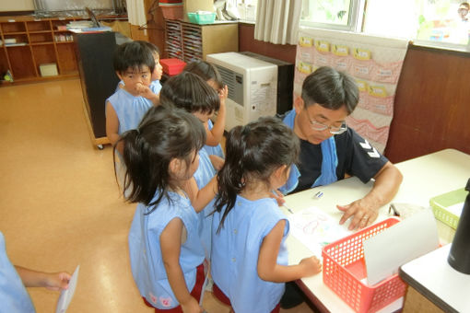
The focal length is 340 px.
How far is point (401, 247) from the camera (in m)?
0.755
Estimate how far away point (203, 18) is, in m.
3.316
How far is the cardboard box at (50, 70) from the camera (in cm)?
615.6
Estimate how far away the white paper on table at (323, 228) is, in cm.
112.0
